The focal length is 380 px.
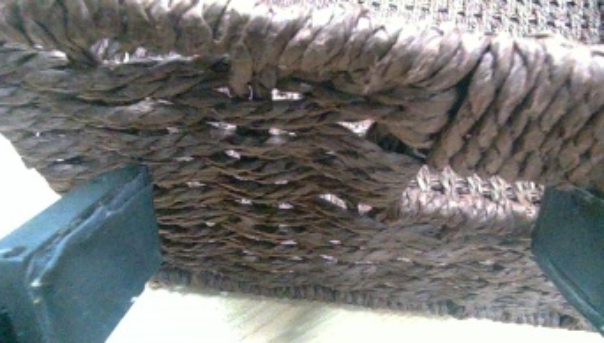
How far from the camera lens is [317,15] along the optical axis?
0.174 feet

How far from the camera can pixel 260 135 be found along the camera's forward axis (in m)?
0.08

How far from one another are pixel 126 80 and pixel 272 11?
1.22 inches

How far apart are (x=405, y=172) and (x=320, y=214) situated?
1.36 inches

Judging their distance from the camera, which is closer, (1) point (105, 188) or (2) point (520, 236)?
(1) point (105, 188)

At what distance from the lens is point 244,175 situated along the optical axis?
93mm

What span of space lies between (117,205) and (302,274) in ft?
0.27

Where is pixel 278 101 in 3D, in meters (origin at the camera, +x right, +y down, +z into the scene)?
(-0.004, -0.013, 0.070)

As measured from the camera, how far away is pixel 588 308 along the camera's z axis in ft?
0.22

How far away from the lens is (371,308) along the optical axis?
0.15 meters

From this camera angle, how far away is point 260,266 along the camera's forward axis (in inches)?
5.32

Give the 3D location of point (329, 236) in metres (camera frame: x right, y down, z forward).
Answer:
(0.008, 0.019, 0.115)

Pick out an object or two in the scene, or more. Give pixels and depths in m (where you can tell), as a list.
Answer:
- basket wall (301, 191): 0.096 m
- handle cut-out (461, 188)

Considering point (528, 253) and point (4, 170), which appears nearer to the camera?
point (528, 253)

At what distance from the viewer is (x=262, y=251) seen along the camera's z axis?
0.418ft

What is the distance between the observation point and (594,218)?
0.06 m

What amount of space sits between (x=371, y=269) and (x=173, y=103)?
0.282 ft

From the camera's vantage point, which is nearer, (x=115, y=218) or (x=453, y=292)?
(x=115, y=218)
